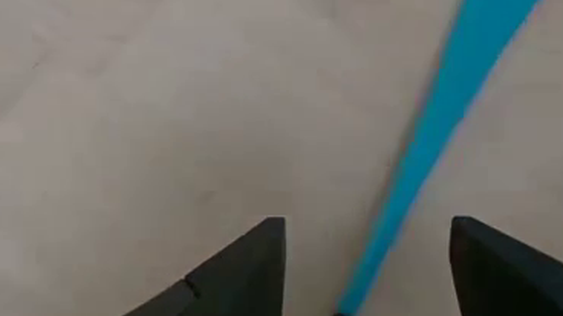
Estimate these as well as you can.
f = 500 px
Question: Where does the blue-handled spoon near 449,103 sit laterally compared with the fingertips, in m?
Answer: About 0.023 metres to the right, I think.

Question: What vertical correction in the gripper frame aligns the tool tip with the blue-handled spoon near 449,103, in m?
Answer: Move 0.021 metres up.

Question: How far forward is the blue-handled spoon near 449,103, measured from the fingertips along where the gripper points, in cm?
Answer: 3.1 centimetres.

